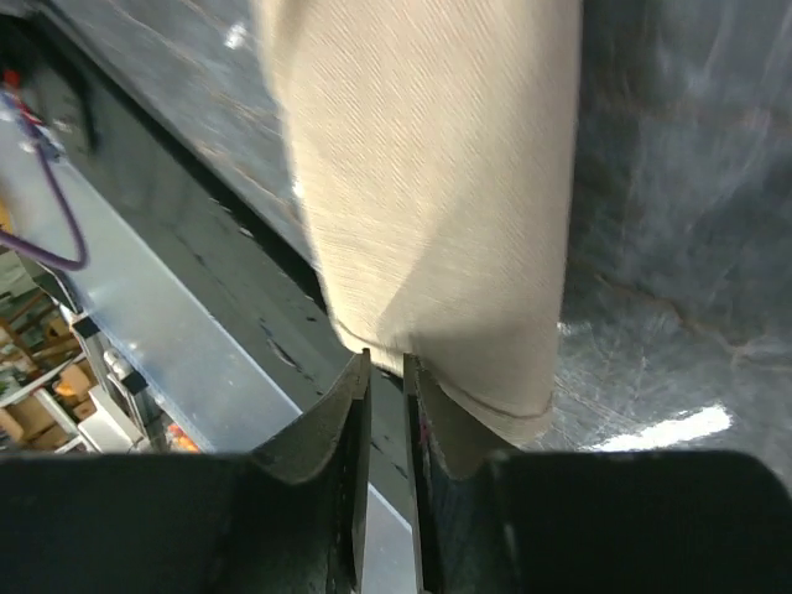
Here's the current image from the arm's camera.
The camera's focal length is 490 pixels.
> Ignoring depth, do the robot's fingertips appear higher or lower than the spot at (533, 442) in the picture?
The robot's fingertips are higher in the picture.
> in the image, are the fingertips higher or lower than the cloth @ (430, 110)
In the image, the fingertips appear lower than the cloth @ (430, 110).
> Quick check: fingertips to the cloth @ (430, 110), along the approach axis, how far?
16mm from the fingertips.
